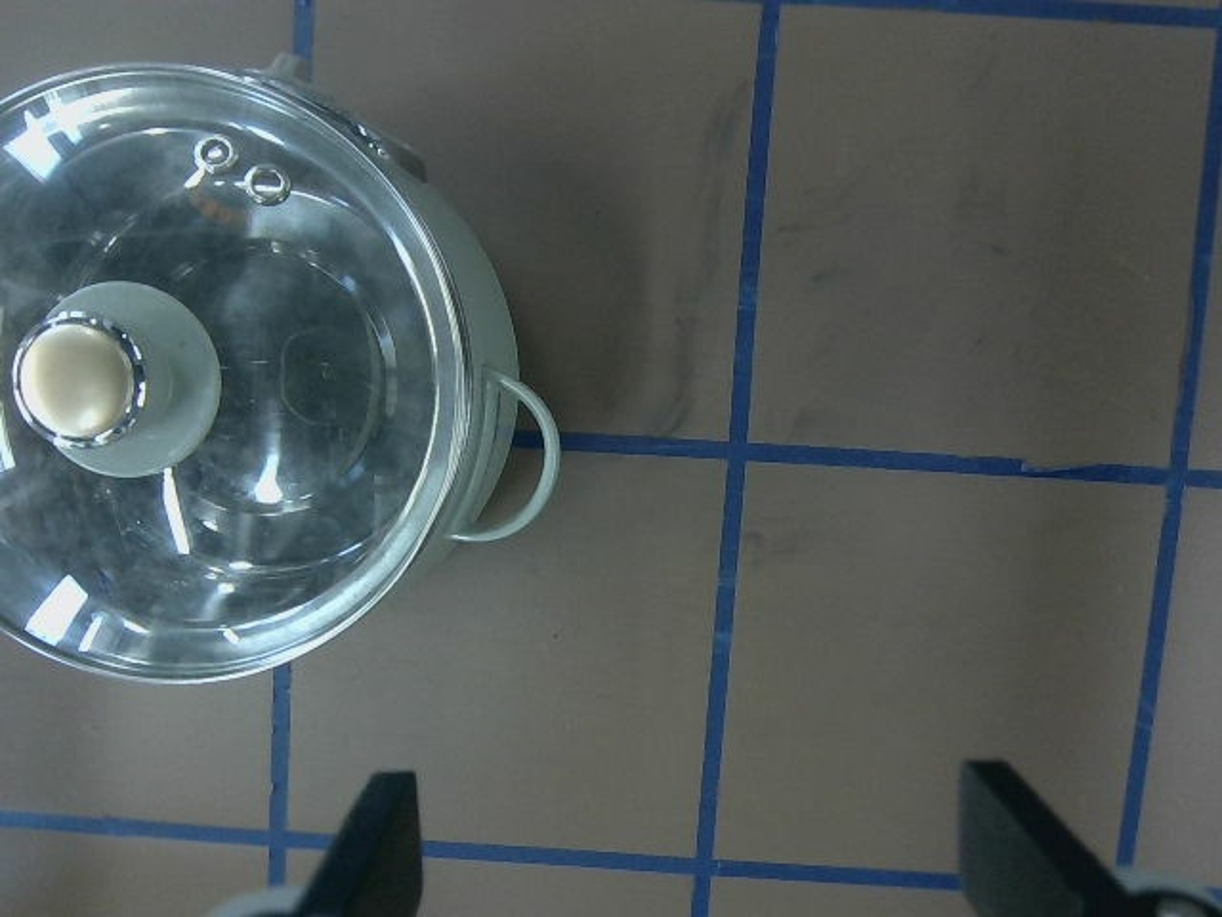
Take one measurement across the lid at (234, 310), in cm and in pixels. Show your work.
Actual size ~ 23.3 cm
Edges: (234, 75), (234, 673)
Size in pixels = 673 - 75 = 598 px
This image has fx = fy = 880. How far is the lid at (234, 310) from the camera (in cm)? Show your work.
Depth = focal length * actual size / size in pixels = 880 * 23.3 / 598 = 34.3 cm
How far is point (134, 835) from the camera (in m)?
0.50
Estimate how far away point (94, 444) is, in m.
0.29
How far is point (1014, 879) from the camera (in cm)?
12.5
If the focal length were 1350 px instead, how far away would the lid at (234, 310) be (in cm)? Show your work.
Depth = focal length * actual size / size in pixels = 1350 * 23.3 / 598 = 52.6 cm
